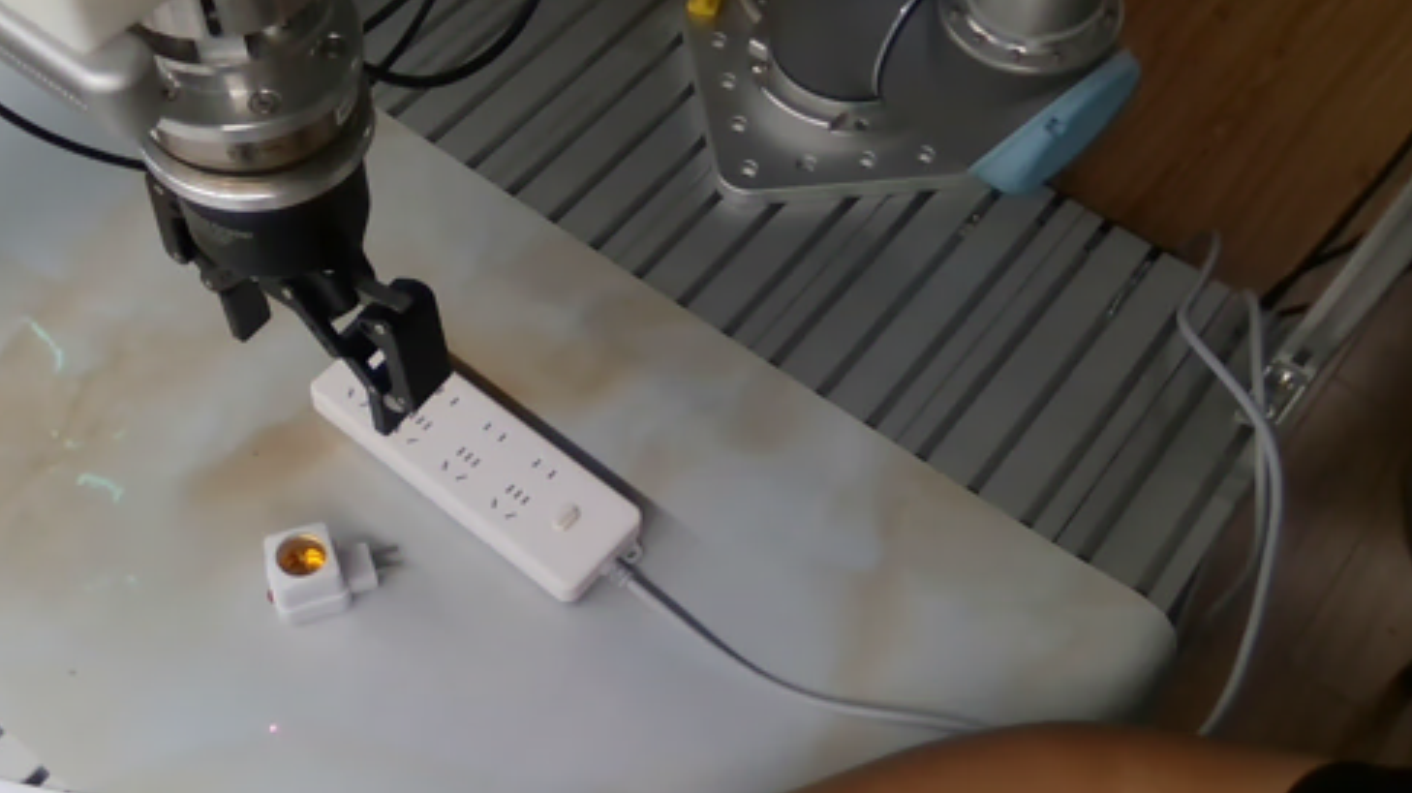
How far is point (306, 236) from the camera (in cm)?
51.9
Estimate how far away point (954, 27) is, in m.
0.84
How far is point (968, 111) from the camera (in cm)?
87.7
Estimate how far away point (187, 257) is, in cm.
61.9
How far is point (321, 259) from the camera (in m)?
0.53
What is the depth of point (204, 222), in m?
0.52
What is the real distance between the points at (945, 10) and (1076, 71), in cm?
9.0
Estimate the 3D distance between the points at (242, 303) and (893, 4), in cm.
51.2
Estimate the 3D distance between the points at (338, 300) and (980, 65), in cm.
49.2
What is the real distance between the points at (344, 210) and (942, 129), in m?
0.53
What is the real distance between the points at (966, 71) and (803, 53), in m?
0.15
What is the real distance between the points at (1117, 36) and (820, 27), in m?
0.20
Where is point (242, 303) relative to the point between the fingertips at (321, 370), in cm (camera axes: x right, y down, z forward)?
-3.6, -3.1, -0.7
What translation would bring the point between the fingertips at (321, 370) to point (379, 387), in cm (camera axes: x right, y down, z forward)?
3.7, 1.3, -6.0
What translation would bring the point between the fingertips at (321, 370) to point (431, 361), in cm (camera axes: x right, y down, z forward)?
6.0, 0.2, -6.5
